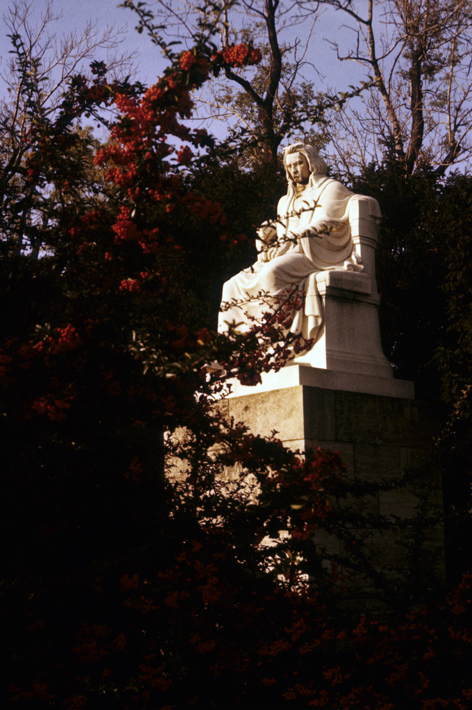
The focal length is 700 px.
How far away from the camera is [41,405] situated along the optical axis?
8.08ft

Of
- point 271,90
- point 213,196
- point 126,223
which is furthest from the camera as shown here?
point 271,90

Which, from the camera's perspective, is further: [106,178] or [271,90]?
[271,90]

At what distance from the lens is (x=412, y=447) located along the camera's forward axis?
201 inches

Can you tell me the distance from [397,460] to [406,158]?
26.2ft

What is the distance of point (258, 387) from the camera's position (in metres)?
5.02

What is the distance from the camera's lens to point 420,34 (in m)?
11.7

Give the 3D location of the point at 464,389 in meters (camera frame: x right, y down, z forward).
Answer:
(1.84, 0.28, 5.61)

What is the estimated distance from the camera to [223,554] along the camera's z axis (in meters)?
2.79

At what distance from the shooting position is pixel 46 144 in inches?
113

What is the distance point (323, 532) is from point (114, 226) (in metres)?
2.56

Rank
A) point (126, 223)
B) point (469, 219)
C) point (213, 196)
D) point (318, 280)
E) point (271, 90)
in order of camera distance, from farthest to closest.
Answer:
point (271, 90) > point (213, 196) > point (469, 219) > point (318, 280) > point (126, 223)

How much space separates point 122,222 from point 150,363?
607 mm

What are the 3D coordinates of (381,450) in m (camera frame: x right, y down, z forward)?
(1.03, 0.68, 4.92)

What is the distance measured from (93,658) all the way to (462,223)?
486cm

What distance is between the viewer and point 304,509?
8.57 feet

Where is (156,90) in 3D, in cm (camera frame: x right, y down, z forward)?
(-30, -100, 264)

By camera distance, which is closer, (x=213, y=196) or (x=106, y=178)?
(x=106, y=178)

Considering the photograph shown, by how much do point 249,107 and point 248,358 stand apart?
421 inches

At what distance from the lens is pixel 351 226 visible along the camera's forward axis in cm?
539

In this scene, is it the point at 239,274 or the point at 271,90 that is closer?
the point at 239,274

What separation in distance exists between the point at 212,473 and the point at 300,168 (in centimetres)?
337

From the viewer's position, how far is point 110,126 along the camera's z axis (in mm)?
2947
